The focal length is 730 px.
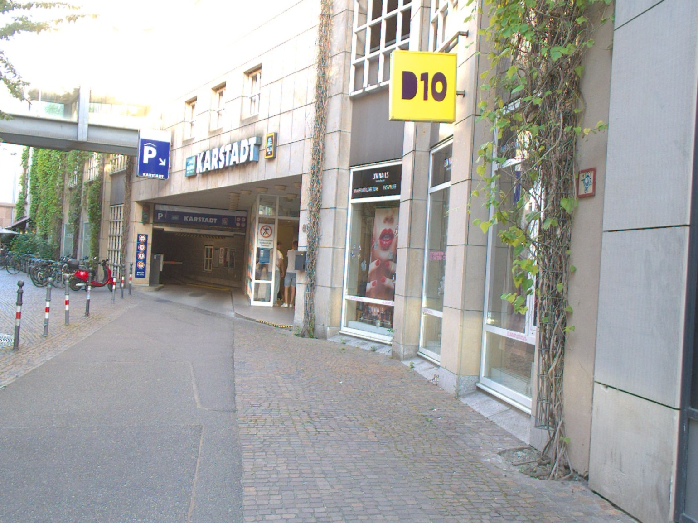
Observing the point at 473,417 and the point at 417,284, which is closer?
the point at 473,417

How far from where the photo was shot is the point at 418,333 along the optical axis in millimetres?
11783

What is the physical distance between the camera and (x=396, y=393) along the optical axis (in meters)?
8.78

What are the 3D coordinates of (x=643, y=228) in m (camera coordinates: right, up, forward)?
(1.94, 0.21, 4.87)

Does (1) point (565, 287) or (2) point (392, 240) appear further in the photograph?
(2) point (392, 240)

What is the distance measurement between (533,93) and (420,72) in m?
3.29

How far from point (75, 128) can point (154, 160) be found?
3.09 m

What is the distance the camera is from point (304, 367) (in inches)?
410

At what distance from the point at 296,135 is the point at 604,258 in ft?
37.5

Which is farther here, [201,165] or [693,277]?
[201,165]

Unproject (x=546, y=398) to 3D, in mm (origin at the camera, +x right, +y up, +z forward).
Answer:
(1589, -1053, 5946)

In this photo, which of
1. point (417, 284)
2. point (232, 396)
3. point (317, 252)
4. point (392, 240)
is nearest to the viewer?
point (232, 396)

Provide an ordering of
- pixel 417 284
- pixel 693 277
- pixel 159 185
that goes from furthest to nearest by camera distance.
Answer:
pixel 159 185 > pixel 417 284 > pixel 693 277

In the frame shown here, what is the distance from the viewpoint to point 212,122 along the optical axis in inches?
828

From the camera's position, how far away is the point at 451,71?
29.8 ft

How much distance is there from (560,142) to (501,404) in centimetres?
317

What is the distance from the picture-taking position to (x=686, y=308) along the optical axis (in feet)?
14.1

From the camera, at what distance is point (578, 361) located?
5.77 metres

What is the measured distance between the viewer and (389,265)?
43.9ft

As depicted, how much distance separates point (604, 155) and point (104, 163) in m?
30.3

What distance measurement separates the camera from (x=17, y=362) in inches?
409

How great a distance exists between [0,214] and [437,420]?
81.4 meters

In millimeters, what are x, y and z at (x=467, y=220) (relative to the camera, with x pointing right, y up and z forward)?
(1429, 472, 8866)
